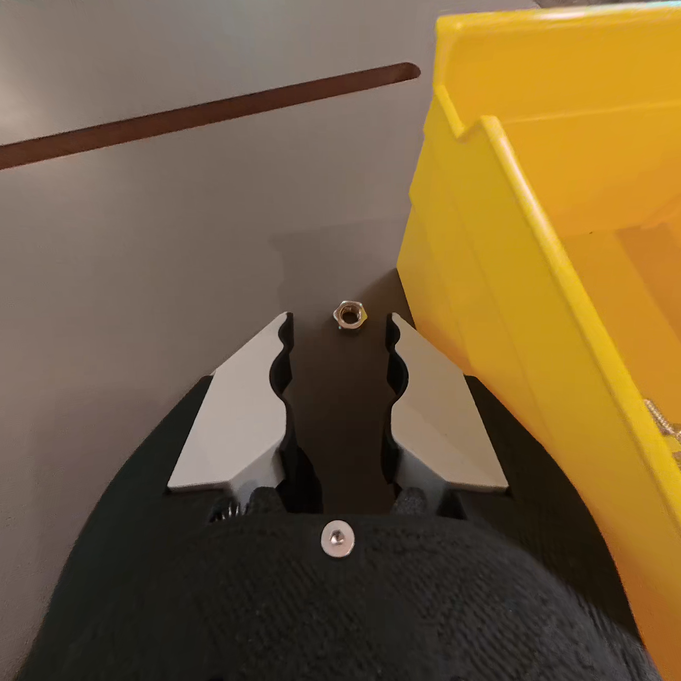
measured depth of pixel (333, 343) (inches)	6.1
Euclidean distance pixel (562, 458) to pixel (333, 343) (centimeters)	10.7
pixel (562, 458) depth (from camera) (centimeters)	6.8
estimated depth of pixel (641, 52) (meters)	0.090
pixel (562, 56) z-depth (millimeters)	86
